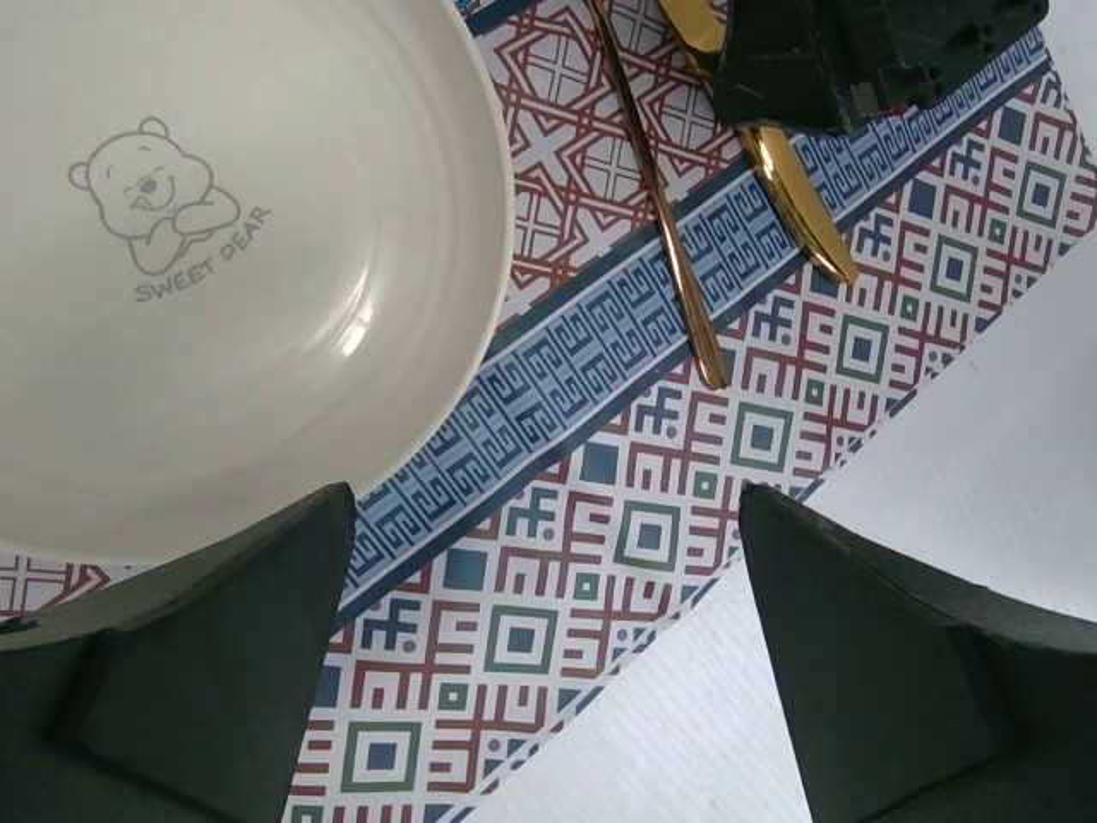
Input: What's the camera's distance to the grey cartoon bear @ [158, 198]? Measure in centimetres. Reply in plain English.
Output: Along the camera's viewing axis, the grey cartoon bear @ [158, 198] is 19.3 cm out.
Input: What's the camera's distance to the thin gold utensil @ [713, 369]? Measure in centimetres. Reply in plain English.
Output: Along the camera's viewing axis, the thin gold utensil @ [713, 369] is 26.3 cm out.
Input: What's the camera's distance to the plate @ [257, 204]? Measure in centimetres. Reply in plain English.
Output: Along the camera's viewing axis, the plate @ [257, 204] is 20.2 cm out.
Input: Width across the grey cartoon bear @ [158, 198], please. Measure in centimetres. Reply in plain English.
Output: A gripper closing on the grey cartoon bear @ [158, 198] needs an opening of about 3.2 cm.
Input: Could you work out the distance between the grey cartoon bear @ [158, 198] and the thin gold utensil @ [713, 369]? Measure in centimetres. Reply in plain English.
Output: The grey cartoon bear @ [158, 198] and the thin gold utensil @ [713, 369] are 19.6 cm apart.
